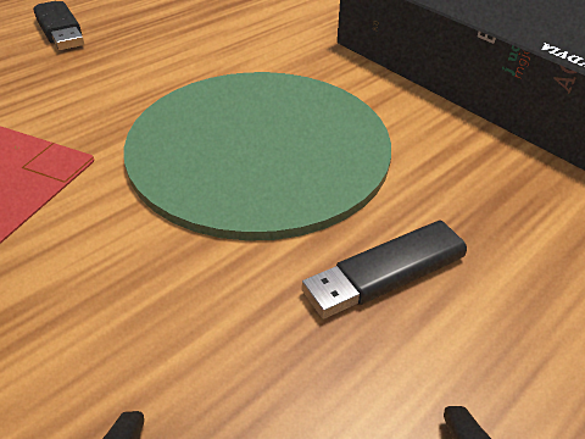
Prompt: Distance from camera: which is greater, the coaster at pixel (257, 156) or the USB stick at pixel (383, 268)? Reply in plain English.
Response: Ranking the coaster at pixel (257, 156) and the USB stick at pixel (383, 268) by depth, the farther comes out as the coaster.

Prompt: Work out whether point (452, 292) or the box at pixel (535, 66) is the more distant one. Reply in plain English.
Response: Looking at point (452, 292) and the box at pixel (535, 66), the one further back is the box at pixel (535, 66).

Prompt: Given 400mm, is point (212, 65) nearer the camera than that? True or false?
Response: true

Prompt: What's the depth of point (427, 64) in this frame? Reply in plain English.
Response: The depth at point (427, 64) is 239mm.

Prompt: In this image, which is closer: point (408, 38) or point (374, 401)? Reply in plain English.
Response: Of the two, point (408, 38) and point (374, 401), the one nearest the camera is point (374, 401).

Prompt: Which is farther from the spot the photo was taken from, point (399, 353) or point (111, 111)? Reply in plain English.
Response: Of the two, point (399, 353) and point (111, 111), the farther is point (111, 111).

